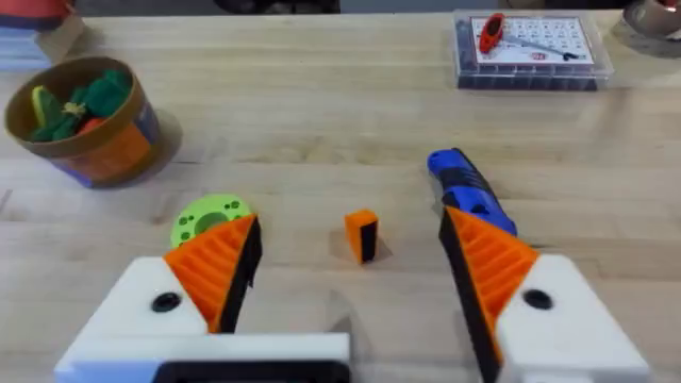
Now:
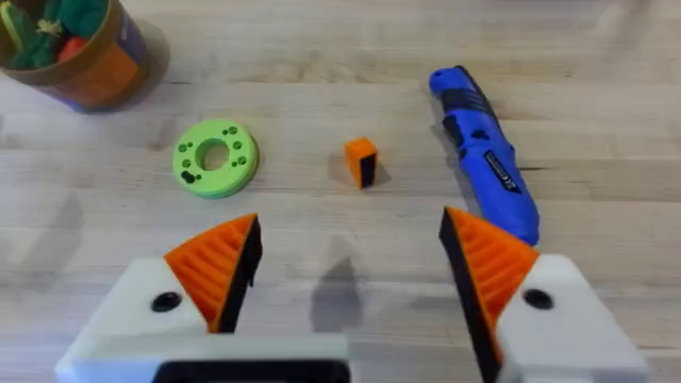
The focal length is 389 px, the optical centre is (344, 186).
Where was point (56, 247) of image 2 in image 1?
[35, 323]
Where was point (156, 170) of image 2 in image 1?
[154, 244]
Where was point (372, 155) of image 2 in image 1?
[373, 225]
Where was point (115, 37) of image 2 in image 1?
[133, 117]
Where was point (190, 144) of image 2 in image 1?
[191, 217]
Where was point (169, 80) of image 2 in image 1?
[178, 160]
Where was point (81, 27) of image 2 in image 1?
[103, 108]
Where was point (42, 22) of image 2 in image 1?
[68, 104]
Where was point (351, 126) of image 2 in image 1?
[352, 203]
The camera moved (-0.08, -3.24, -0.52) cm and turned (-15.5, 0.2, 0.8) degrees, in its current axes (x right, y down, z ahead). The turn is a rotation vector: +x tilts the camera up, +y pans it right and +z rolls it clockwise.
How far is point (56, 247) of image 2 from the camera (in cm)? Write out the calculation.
Match in image 1: (35, 323)
Lens distortion: small
Corrected for the turn = (35, 323) rotated by (15.5, -0.2, -0.8) degrees = (51, 217)
Parallax in y = 217 - 247 = -30 px
Pixels from centre = 217 - 186 = 31 px
Depth = (focal length · move down - pixels from centre · move ahead) / parallax = (389 · (-3.24) - 31 · (-0.52)) / (-30) = (-1260.36 - (-16.12)) / (-30) = -1244.24 / (-30) = 41.5 cm
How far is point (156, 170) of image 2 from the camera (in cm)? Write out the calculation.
Match in image 1: (154, 244)
Lens distortion: small
Corrected for the turn = (154, 244) rotated by (15.5, -0.2, -0.8) degrees = (153, 141)
Parallax in y = 141 - 170 = -29 px
Pixels from centre = 141 - 186 = -45 px
Depth = (focal length · move down - pixels from centre · move ahead) / parallax = (389 · (-3.24) - (-45) · (-0.52)) / (-29) = (-1260.36 - 23.4) / (-29) = -1283.76 / (-29) = 44.3 cm
